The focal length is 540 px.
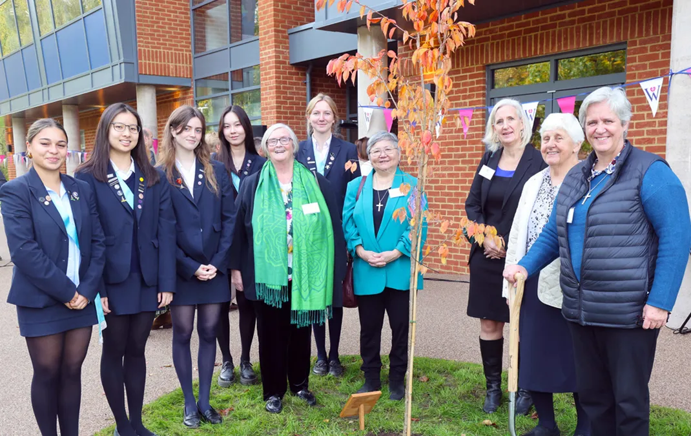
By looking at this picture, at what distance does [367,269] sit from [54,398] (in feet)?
6.94

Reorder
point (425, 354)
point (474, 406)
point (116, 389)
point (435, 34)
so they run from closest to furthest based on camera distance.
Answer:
1. point (435, 34)
2. point (116, 389)
3. point (474, 406)
4. point (425, 354)

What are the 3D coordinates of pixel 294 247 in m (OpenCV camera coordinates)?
(-0.35, 0.20, 3.76)

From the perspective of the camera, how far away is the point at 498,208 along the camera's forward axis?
3.74m

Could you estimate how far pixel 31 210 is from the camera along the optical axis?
9.35 ft

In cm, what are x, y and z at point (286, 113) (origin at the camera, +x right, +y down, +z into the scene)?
(-109, -194, 1009)

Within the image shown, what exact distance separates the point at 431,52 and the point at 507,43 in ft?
16.7

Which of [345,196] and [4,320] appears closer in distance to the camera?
[345,196]

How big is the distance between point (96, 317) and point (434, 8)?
8.04ft

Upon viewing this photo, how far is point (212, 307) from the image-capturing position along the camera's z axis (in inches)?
148

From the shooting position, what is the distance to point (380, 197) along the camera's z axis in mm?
3961

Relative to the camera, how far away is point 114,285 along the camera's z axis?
319 cm

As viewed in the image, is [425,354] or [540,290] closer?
[540,290]

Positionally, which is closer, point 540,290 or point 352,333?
point 540,290

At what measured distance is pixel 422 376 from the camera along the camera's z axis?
14.9ft

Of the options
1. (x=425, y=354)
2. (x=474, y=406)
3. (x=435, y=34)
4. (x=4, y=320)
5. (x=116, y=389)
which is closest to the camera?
(x=435, y=34)

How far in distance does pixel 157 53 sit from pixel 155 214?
10.1 metres

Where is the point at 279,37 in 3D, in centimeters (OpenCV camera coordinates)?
(-120, -328, 988)

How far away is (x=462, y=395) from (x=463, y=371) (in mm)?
418

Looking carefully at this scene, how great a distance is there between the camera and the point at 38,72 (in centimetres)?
1606

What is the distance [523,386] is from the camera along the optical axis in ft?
10.8

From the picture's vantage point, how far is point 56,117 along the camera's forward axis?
19.7 m

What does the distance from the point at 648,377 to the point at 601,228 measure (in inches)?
29.0
